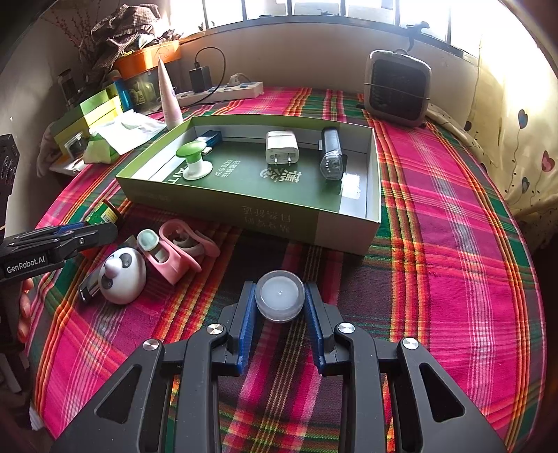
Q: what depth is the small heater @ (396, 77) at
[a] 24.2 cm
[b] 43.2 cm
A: a
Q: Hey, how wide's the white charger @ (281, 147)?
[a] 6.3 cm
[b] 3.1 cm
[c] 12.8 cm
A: b
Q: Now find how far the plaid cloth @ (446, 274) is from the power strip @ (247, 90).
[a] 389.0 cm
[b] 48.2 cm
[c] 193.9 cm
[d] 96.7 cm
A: b
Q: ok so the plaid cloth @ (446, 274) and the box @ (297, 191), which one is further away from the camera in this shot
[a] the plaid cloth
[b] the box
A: b
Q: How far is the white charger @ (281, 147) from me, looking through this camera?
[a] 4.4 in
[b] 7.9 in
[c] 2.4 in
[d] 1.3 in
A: b
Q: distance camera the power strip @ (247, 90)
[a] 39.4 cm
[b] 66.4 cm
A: a
